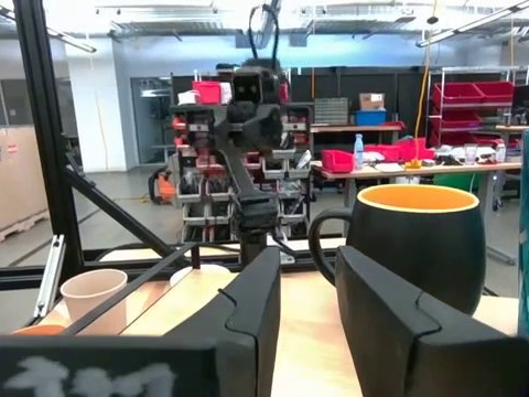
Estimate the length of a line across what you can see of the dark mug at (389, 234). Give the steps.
Real size ≈ 12.6 cm
Endpoints: (314, 218), (485, 256)
Size in pixels = sqrt((485 - 314)^2 + (256 - 218)^2) = 175 px
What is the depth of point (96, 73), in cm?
496.1
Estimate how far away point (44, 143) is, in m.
0.626
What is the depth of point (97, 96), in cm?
501.2
